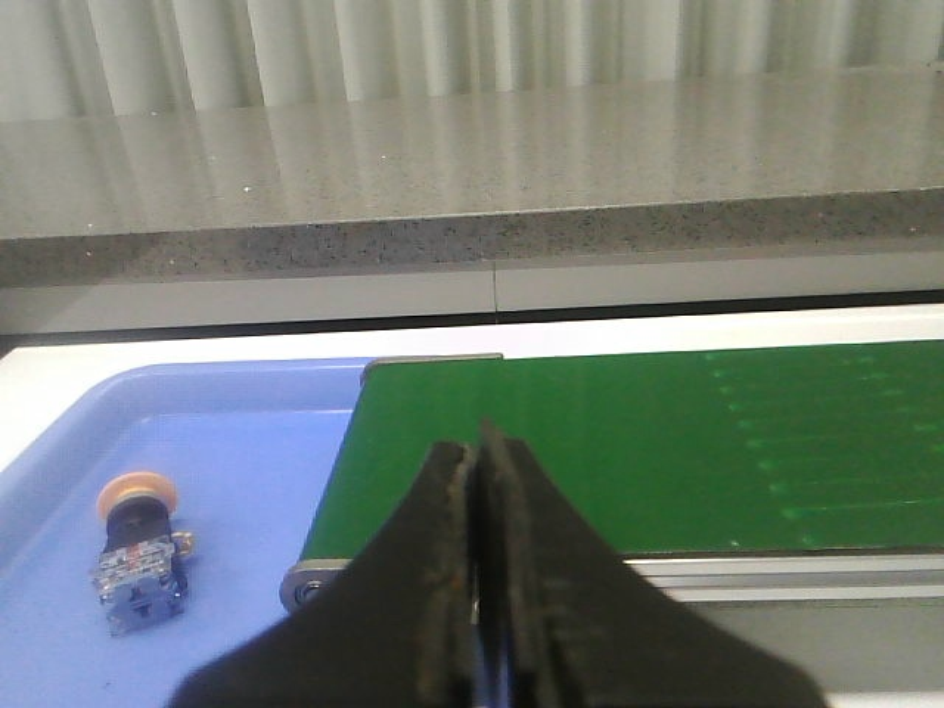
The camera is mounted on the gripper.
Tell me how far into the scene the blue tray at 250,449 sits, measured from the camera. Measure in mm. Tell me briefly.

The range from the camera to the blue tray at 250,449 is 457 millimeters.

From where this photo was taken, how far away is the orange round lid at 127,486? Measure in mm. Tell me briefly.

The orange round lid at 127,486 sits 380 millimeters from the camera.

